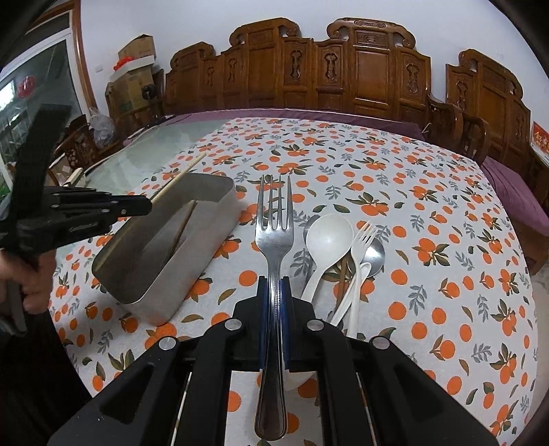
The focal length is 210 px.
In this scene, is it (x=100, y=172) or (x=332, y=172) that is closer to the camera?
(x=332, y=172)

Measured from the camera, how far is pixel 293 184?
0.345 metres

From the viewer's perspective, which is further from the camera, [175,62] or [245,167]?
[175,62]

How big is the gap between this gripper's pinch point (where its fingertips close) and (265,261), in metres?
0.113

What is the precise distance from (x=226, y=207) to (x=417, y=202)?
0.296m

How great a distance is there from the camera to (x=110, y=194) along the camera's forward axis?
0.581 feet

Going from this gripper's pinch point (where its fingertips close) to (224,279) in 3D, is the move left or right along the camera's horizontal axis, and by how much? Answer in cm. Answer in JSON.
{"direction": "left", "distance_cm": 5.6}

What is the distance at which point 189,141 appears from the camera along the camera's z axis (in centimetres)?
59.0

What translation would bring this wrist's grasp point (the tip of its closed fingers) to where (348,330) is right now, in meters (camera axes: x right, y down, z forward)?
(0.068, 0.054, 0.041)

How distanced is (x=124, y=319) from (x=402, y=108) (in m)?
1.365

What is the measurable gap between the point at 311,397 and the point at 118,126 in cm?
207.6

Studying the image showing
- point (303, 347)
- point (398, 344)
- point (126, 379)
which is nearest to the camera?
point (126, 379)

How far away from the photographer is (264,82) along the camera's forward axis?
1143 mm

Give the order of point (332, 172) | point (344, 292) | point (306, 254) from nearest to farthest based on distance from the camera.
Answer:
1. point (344, 292)
2. point (306, 254)
3. point (332, 172)

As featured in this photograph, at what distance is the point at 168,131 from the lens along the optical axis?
755 millimetres

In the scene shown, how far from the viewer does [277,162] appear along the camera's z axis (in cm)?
40.7

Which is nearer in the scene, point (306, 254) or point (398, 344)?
point (398, 344)

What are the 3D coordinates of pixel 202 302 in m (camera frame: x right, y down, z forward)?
(-0.076, 0.077, 0.210)

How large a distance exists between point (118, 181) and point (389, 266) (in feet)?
2.229

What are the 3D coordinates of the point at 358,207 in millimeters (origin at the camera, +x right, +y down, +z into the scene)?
(125, -36, 291)

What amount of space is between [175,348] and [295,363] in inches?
1.76

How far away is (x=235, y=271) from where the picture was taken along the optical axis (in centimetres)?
23.7

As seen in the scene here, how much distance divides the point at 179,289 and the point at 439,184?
0.473 meters

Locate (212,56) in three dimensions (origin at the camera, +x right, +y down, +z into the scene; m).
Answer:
(-0.464, -1.352, 1.159)

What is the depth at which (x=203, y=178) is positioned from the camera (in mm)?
301

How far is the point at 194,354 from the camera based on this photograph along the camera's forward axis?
0.224 feet

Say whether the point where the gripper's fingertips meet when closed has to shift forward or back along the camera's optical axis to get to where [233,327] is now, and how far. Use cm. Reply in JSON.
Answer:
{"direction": "back", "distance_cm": 5.2}
